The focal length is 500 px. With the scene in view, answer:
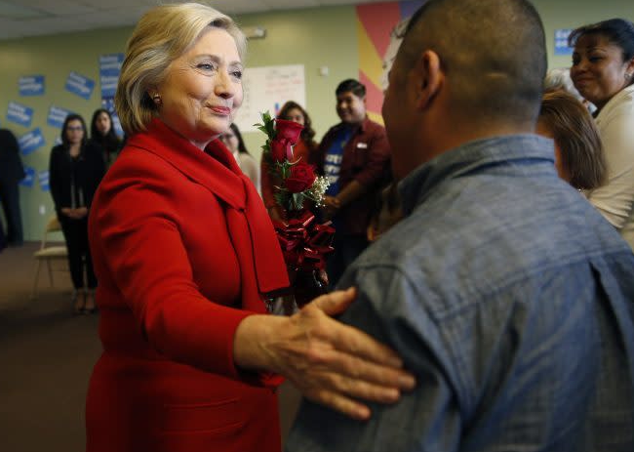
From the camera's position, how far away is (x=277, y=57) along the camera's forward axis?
6965mm

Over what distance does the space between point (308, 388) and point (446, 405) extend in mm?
192

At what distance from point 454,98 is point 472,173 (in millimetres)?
107

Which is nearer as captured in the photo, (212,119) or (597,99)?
(212,119)

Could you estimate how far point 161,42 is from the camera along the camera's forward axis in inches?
43.6

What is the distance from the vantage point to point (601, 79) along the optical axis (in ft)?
6.30

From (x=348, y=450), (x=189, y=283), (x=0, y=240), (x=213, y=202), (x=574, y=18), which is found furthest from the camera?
(x=574, y=18)

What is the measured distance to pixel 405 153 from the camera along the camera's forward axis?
720 millimetres

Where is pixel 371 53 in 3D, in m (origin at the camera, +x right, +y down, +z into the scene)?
(0.73, -2.34, 6.67)

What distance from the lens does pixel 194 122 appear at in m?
1.15

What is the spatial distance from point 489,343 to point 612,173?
146 centimetres

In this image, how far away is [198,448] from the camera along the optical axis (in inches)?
41.4

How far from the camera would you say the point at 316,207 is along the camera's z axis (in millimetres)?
1509

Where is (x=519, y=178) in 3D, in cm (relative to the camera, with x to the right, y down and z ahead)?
(26, -6, 64)

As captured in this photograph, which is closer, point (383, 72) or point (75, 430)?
point (75, 430)

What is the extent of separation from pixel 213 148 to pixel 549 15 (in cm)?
627

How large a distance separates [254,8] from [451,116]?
6.73 m

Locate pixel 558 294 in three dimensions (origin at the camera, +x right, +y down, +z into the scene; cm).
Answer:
(28, 8, 58)

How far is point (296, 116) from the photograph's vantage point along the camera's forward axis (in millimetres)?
4187

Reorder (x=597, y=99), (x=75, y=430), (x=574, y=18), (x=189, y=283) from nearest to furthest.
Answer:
(x=189, y=283) → (x=597, y=99) → (x=75, y=430) → (x=574, y=18)

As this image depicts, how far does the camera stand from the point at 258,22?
6.93 m

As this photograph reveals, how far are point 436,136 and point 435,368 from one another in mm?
319

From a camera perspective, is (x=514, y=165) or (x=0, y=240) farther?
(x=0, y=240)
